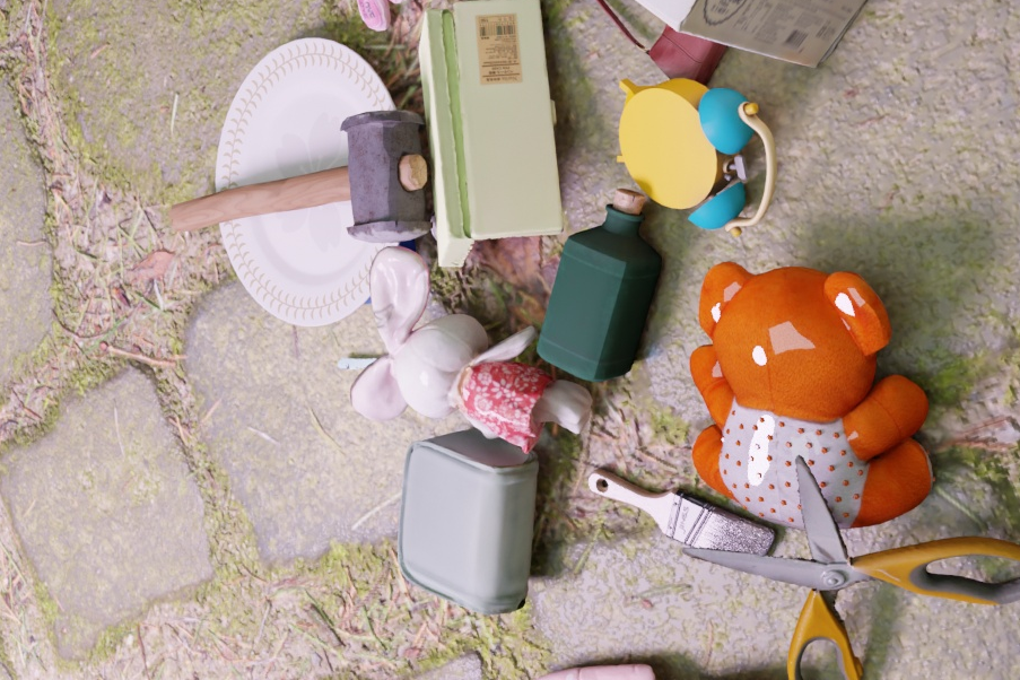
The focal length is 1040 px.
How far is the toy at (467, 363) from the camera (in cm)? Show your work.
Edge pixels: (363, 368), (591, 415)
Real span ≈ 17.5 cm
Span in the image = √((591 - 363)² + (415 - 368)²) = 233 px
Distance = focal length × real span / span in the image = 1040 × 17.5 / 233 = 78.1 cm
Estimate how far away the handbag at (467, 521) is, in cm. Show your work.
Edge pixels: (473, 429), (473, 611)
Real span ≈ 14.4 cm
Span in the image = 611 - 429 = 182 px
Distance = focal length × real span / span in the image = 1040 × 14.4 / 182 = 82.3 cm
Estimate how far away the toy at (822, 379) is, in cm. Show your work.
Edge pixels: (797, 267), (797, 527)
Real span ≈ 16.7 cm
Span in the image = 527 - 267 = 260 px
Distance = focal length × real span / span in the image = 1040 × 16.7 / 260 = 66.8 cm
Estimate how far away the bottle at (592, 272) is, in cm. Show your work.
Edge pixels: (631, 190), (579, 379)
Real span ≈ 13.9 cm
Span in the image = √((631 - 579)² + (379 - 190)²) = 196 px
Distance = focal length × real span / span in the image = 1040 × 13.9 / 196 = 73.8 cm
